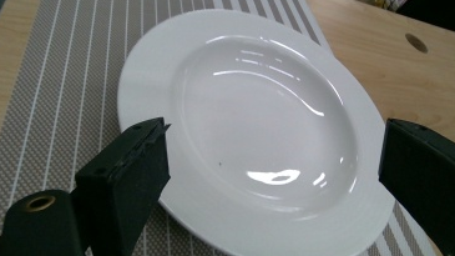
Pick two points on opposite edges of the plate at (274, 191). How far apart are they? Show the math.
True span ≈ 19.3 cm
Opposite edges: (149, 32), (364, 248)
Apparent span = √((364 - 149)² + (248 - 32)²) = 305 px
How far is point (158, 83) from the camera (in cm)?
17.3
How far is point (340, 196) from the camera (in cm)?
18.4
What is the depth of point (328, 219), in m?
0.165
